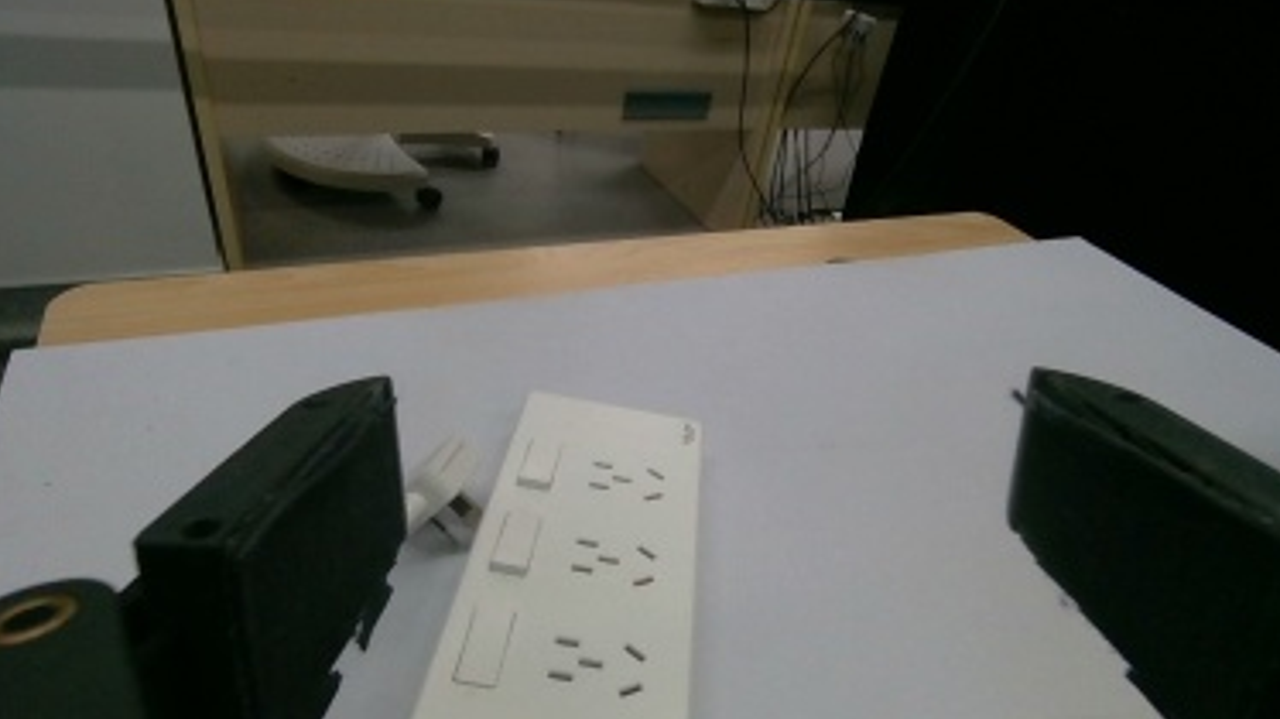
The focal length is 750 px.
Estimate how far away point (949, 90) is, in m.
1.434
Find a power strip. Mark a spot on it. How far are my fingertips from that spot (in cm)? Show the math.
Where the fingertips would meet: at (693, 416), depth ≈ 11.4 cm
Power strip: at (556, 686), depth ≈ 23.9 cm
Forward = object depth - fingertip depth = 23.9 - 11.4 = 12.5 cm
Right of the fingertips ≈ -3.4 cm
Down from the fingertips ≈ 9.6 cm
Straight-line distance = sqrt(forward^2 + right^2 + down^2) = sqrt(12.5^2 + (-3.4)^2 + 9.6^2) = 16.1 cm
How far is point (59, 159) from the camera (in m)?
1.189
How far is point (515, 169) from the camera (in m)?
2.130
